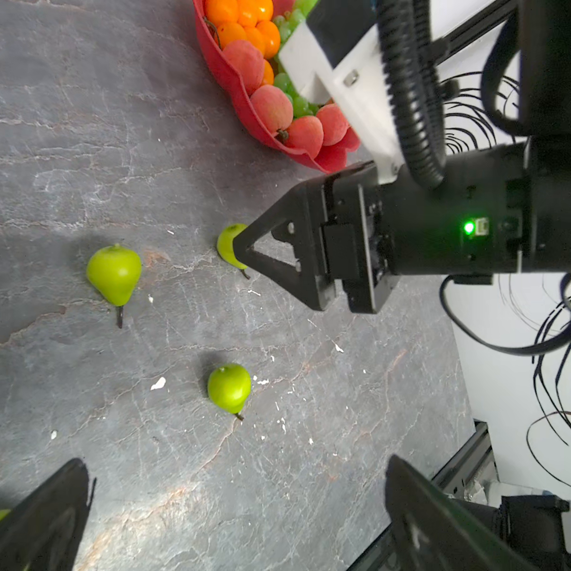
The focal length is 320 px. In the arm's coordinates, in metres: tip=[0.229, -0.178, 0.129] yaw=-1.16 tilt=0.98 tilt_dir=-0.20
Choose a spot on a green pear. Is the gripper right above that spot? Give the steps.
Green pear: pixel (230, 379)
Where the gripper would land: (94, 434)
Offset right in the picture ≈ 0.080 m
Offset up in the picture ≈ 0.028 m
Picture right, in the arm's axes = (cos(yaw), sin(yaw)) = (cos(-1.16), sin(-1.16)) = (0.399, -0.917)
Picture up, in the arm's axes = (-sin(yaw), cos(yaw)) = (0.917, 0.399)
Move = offset right * picture right + offset up * picture up = 0.080 * (0.399, -0.917) + 0.028 * (0.917, 0.399) = (0.058, -0.062) m
Goal = tip + move = (0.229, -0.178) + (0.058, -0.062) = (0.287, -0.240) m
Length of the move = sqrt(0.058^2 + (-0.062)^2) = 0.085 m
Lined up (within 0.02 m)? 0.085 >= 0.02, so no
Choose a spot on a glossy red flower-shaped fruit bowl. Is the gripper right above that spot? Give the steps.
Glossy red flower-shaped fruit bowl: pixel (223, 70)
Where the gripper would land: (94, 434)
Offset right in the picture ≈ 0.061 m
Offset up in the picture ≈ 0.260 m
Picture right, in the arm's axes = (cos(yaw), sin(yaw)) = (cos(-1.16), sin(-1.16)) = (0.399, -0.917)
Picture up, in the arm's axes = (-sin(yaw), cos(yaw)) = (0.917, 0.399)
Move = offset right * picture right + offset up * picture up = 0.061 * (0.399, -0.917) + 0.260 * (0.917, 0.399) = (0.263, 0.048) m
Goal = tip + move = (0.229, -0.178) + (0.263, 0.048) = (0.492, -0.130) m
Length of the move = sqrt(0.263^2 + 0.048^2) = 0.267 m
Lined up (within 0.02 m)? 0.267 >= 0.02, so no
